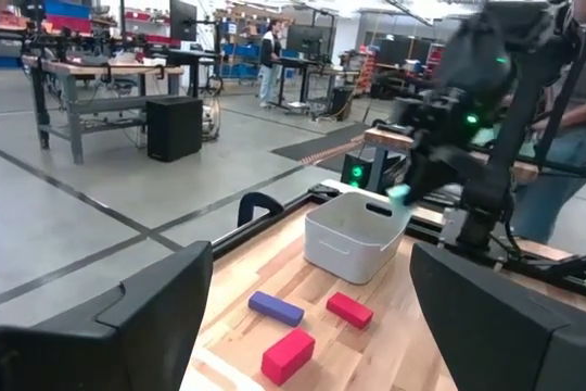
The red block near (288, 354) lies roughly 32.4 cm from the fingertips.
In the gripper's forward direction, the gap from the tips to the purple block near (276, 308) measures 30.3 cm.
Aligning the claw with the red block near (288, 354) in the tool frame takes 0.9 cm left and 24.3 cm down.
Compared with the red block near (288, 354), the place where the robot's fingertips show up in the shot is higher.
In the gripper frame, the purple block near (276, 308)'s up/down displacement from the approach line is 24.9 cm down.
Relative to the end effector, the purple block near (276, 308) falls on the left.
